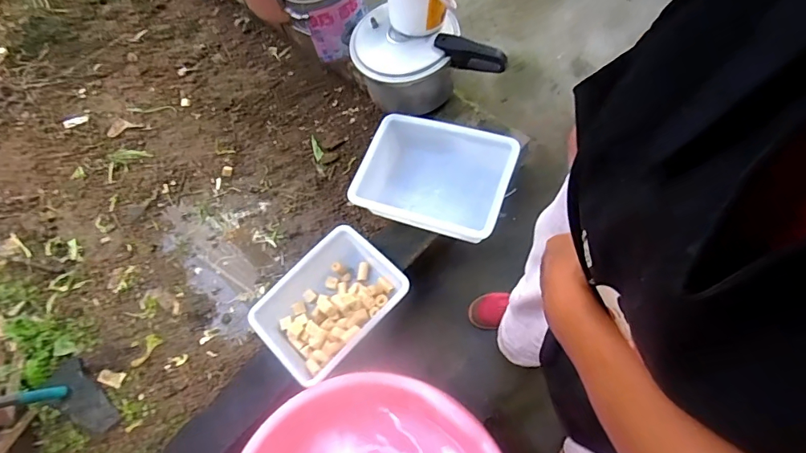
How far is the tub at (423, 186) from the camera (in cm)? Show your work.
Opposite edges: (365, 154), (505, 195)
Actual size ≈ 37.9 cm
Size in the image = √((505 - 365)² + (195 - 154)²) = 146 px
Focal length ≈ 450 px
Depth = focal length × actual size / size in the image = 450 × 37.9 / 146 = 116.8 cm
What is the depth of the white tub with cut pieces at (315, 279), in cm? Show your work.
Opposite edges: (274, 355), (380, 251)
Actual size ≈ 34.8 cm
Size in the image = √((380 - 274)² + (355 - 251)²) = 148 px
Depth = focal length × actual size / size in the image = 450 × 34.8 / 148 = 105.8 cm
